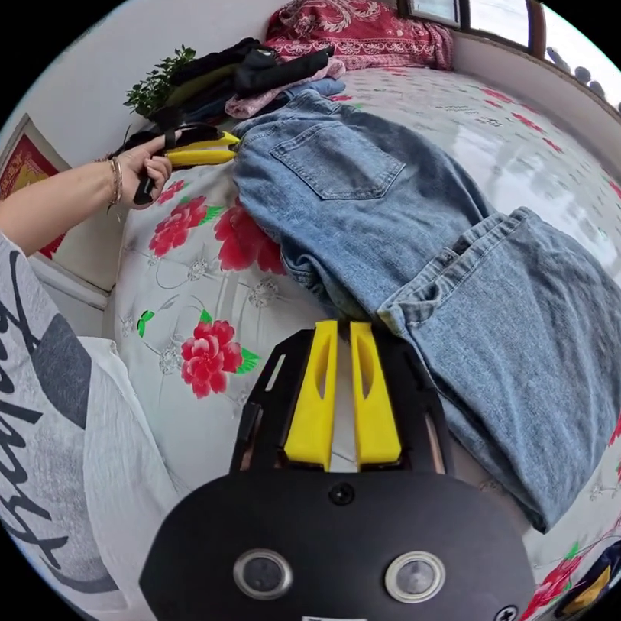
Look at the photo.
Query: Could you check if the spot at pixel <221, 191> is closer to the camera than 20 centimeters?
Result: No.
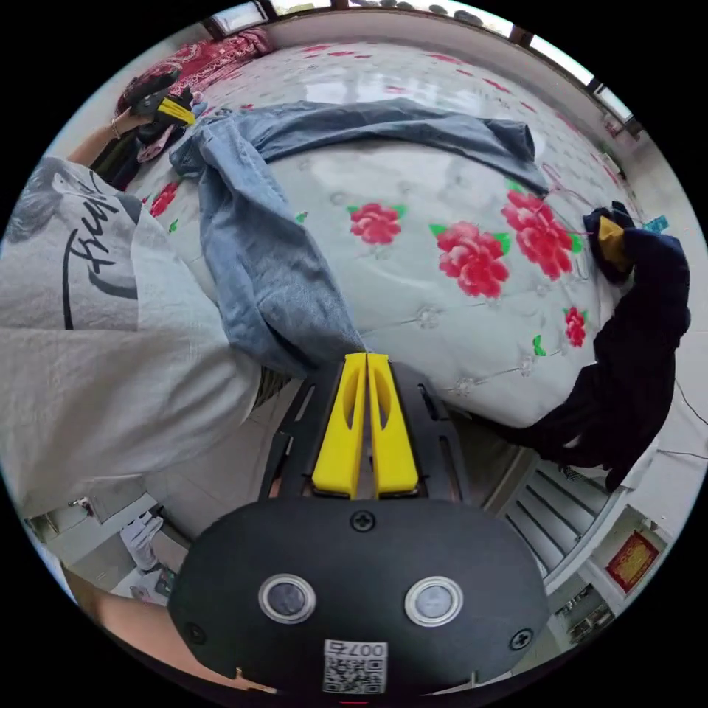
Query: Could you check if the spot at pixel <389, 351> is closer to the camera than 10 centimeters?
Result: No.
